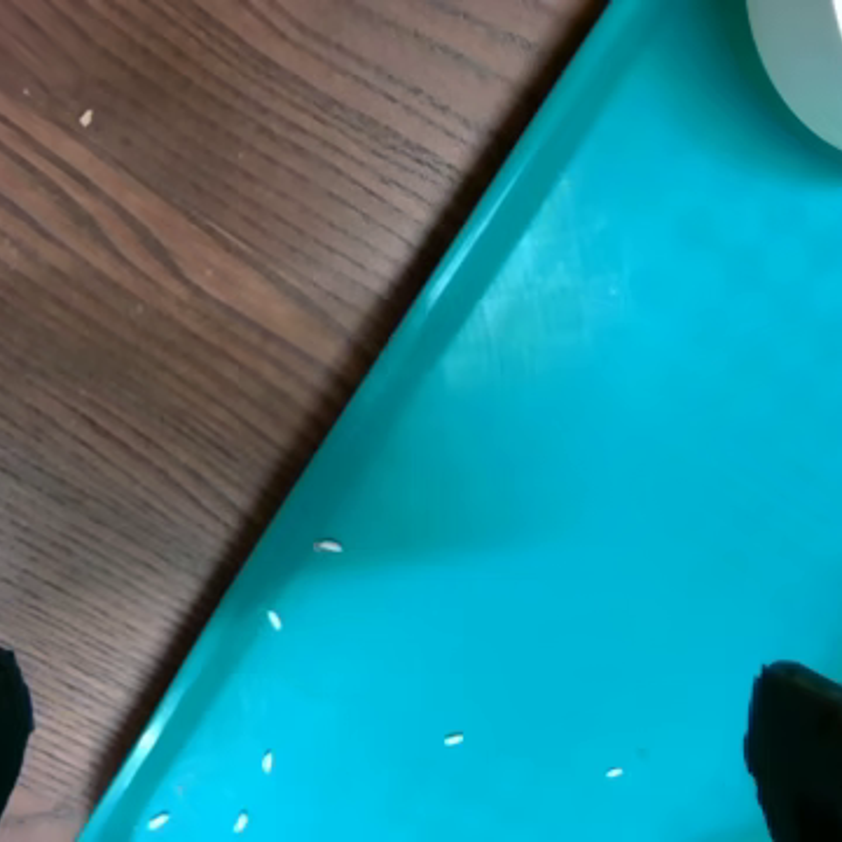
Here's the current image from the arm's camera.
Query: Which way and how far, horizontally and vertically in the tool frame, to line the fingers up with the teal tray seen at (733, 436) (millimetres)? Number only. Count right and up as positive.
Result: [98, -26]
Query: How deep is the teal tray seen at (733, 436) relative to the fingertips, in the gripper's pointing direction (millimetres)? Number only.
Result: 120
